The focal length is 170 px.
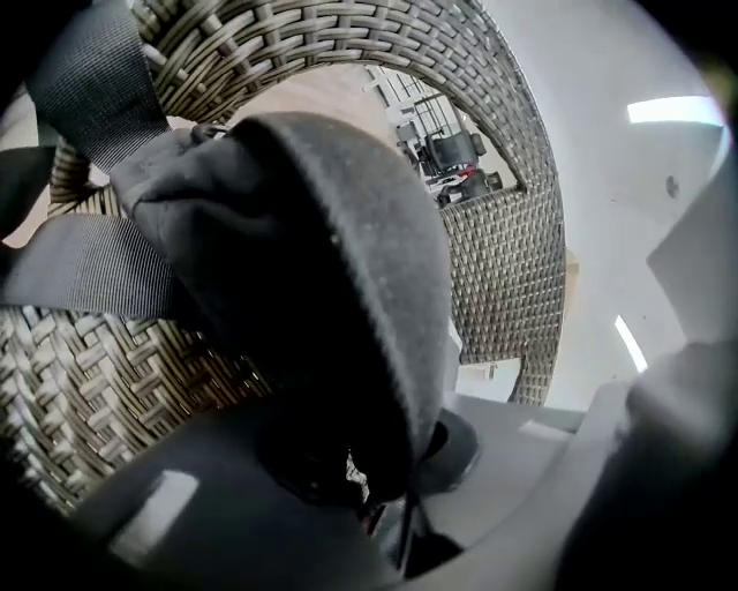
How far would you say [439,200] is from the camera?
6.921 ft

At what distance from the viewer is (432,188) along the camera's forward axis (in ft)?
8.709

